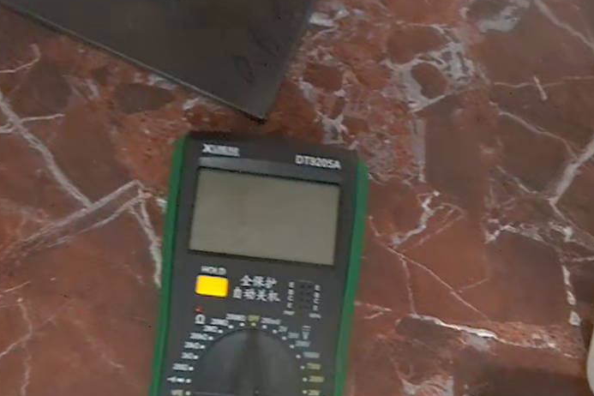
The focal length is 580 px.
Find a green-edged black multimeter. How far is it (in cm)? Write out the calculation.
Location: (264, 210)
Edge pixels: (157, 344), (345, 364)
Apparent size = √((345 − 157)² + (364 − 344)²) = 189 px
Physical size ≈ 7.8 cm
Depth = focal length × physical size / apparent size = 580 × 7.8 / 189 = 23.9 cm
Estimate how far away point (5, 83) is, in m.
0.275
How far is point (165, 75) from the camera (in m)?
0.280
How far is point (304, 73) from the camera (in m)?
0.290
